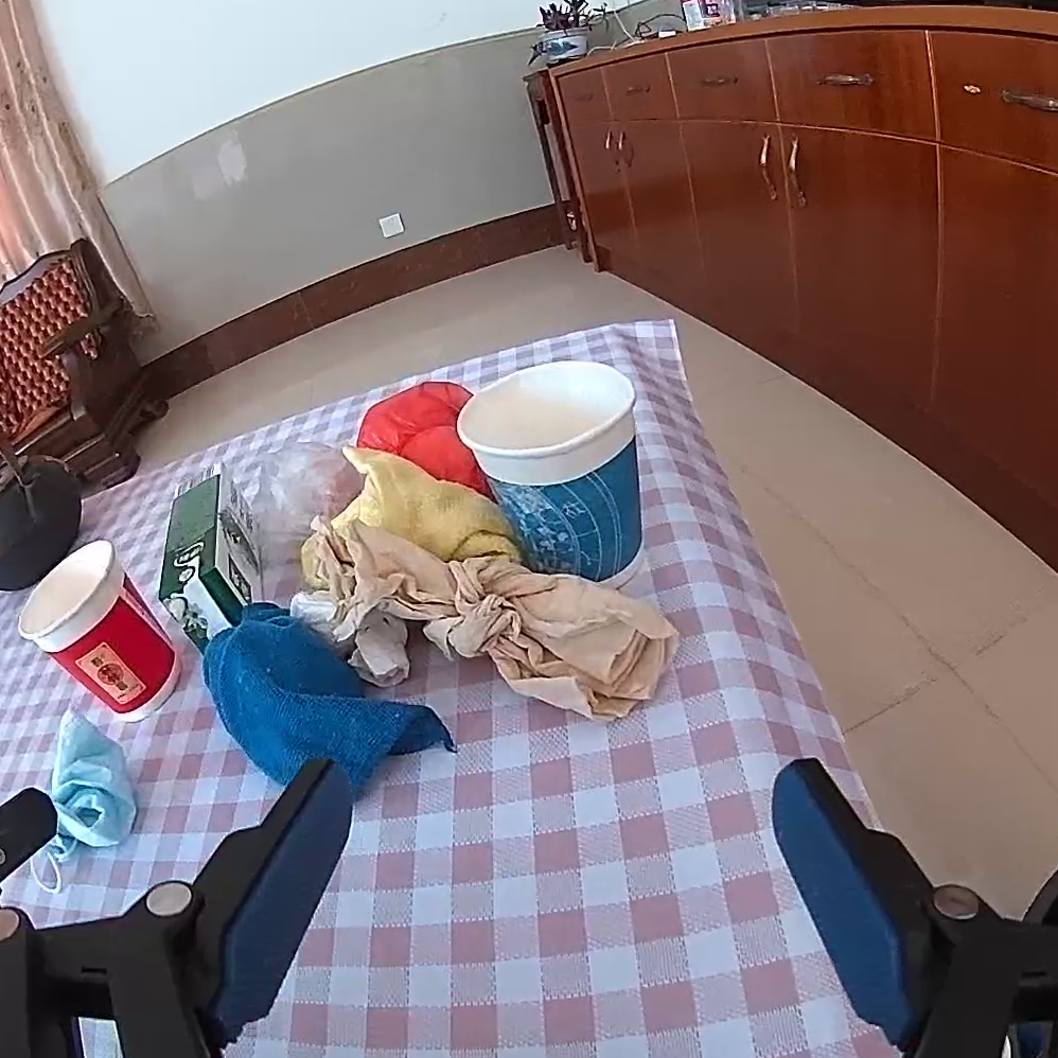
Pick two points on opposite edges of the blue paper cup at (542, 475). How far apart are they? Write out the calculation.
True size ≈ 5.7 cm
Edge pixels: (488, 478), (637, 470)
Size in the image = √((637 − 488)² + (478 − 470)²) = 149 px
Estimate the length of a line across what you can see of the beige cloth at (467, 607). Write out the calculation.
True size ≈ 13.9 cm
Edge pixels: (313, 554), (660, 674)
Size in the image = √((660 − 313)² + (674 − 554)²) = 367 px
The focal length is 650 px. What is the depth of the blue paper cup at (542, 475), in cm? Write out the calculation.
Distance from the camera = focal length × true size ÷ size in the image = 650 × 5.7 ÷ 149 = 24.9 cm
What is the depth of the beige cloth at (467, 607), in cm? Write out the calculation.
Distance from the camera = focal length × true size ÷ size in the image = 650 × 13.9 ÷ 367 = 24.6 cm
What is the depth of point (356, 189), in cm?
209.5
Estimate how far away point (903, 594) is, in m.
0.812
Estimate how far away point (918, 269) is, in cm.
78.4
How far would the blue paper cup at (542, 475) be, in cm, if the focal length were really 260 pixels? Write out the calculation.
Distance from the camera = focal length × true size ÷ size in the image = 260 × 5.7 ÷ 149 = 9.9 cm
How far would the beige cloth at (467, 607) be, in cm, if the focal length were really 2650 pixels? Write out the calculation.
Distance from the camera = focal length × true size ÷ size in the image = 2650 × 13.9 ÷ 367 = 100.4 cm
